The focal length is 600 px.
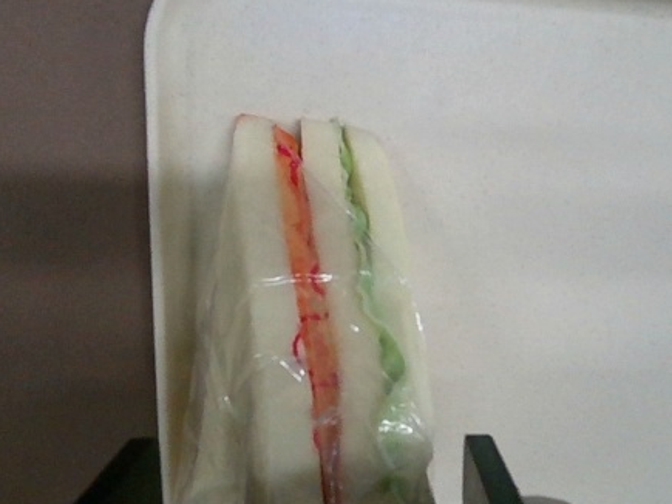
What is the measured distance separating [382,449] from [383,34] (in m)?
0.131

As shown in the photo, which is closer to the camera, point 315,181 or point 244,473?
point 244,473

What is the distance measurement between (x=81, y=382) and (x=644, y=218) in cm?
21.2

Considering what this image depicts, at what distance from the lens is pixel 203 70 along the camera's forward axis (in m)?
0.195

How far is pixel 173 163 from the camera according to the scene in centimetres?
20.0

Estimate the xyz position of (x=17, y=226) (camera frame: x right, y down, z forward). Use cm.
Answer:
(-10.1, -0.8, 20.3)

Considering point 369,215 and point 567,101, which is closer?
point 369,215

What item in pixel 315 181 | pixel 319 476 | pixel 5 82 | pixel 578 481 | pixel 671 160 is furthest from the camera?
pixel 578 481

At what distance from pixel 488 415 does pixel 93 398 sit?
5.67 inches

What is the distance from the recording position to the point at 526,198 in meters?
0.212

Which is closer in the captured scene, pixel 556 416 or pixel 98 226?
pixel 98 226

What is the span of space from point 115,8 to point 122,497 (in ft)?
0.467

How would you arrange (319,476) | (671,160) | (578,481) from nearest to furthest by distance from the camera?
(319,476)
(671,160)
(578,481)

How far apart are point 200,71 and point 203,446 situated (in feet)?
0.372

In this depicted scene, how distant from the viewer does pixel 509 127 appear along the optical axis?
0.206 metres

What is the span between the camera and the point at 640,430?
0.236 meters

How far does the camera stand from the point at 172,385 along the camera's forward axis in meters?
0.216

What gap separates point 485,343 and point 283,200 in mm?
103

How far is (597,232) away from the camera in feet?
0.711

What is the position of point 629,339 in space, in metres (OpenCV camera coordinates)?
(0.117, 0.035, 0.227)

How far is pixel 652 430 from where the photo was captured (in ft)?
0.778

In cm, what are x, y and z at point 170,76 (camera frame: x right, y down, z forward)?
(-5.2, -5.5, 19.5)

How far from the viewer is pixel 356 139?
19.3cm
